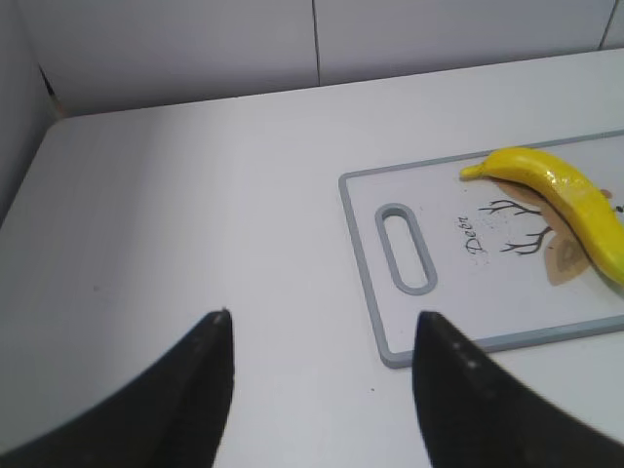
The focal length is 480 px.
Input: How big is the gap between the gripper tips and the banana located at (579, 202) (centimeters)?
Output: 40.3cm
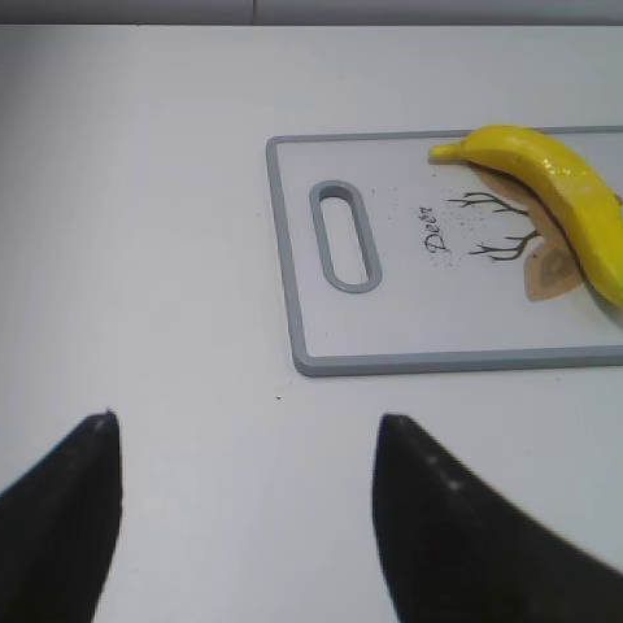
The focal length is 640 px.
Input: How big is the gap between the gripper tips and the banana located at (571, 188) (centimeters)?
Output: 41.7cm
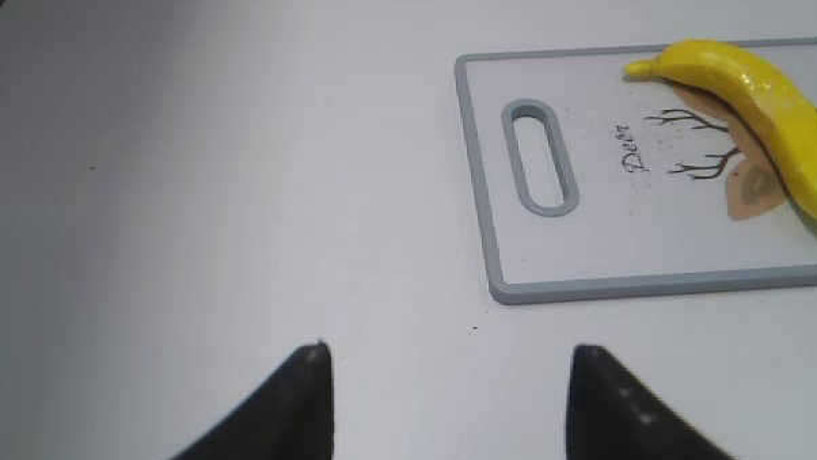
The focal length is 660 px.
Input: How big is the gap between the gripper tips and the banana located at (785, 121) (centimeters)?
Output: 40.6cm
